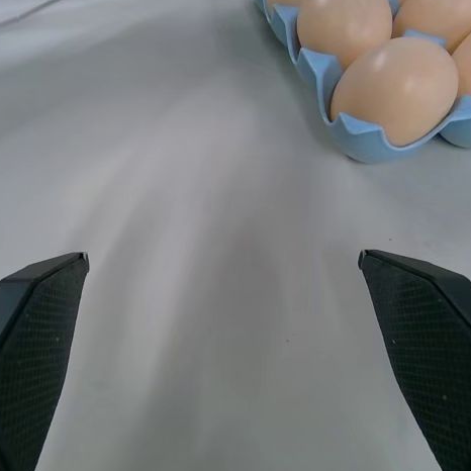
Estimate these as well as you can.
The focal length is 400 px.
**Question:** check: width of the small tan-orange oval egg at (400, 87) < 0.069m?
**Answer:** yes

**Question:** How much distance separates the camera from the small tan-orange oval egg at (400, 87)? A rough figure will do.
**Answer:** Looks like 0.15m.

